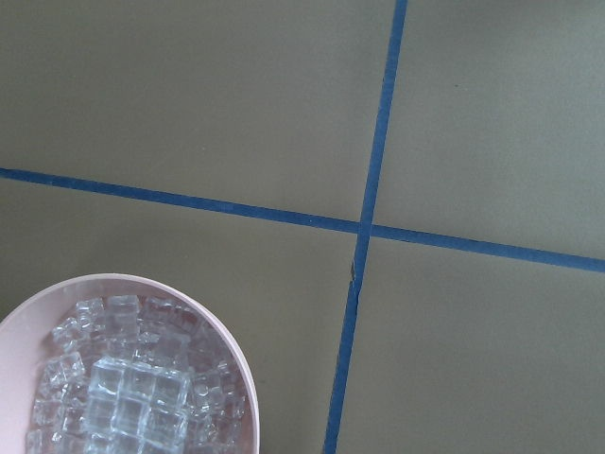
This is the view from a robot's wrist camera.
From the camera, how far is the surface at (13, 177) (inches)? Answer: 16.1in.
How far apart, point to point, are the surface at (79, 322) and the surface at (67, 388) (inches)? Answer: 2.0in.
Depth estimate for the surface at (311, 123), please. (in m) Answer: 0.386m.
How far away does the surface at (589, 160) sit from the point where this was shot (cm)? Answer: 35.9cm.
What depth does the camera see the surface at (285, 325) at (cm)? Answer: 36.8cm.
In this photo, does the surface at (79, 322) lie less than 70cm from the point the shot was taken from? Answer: Yes.
